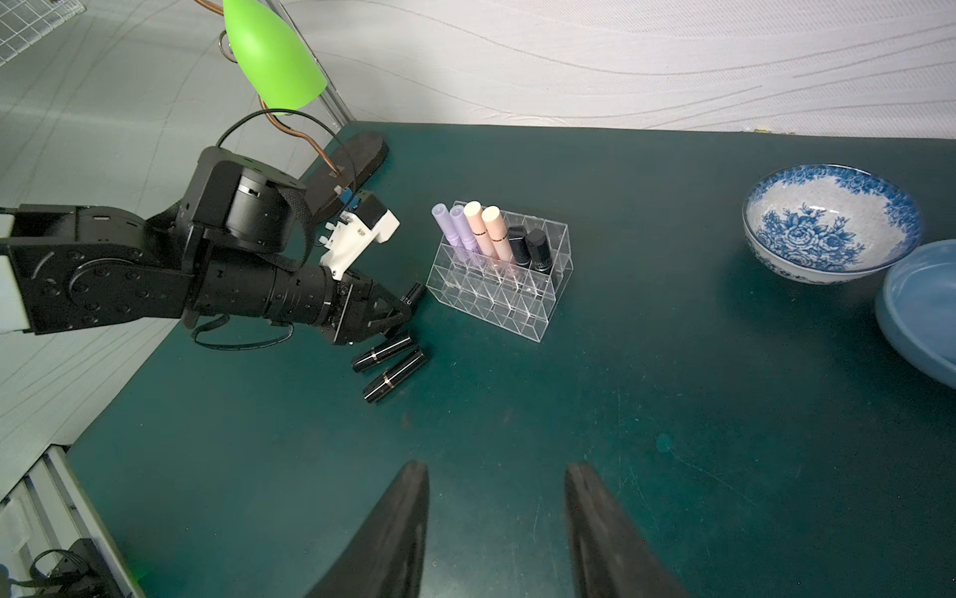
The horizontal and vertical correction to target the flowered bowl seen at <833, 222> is 32 cm right and 0 cm up.
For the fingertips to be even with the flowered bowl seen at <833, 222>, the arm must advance 25 cm.
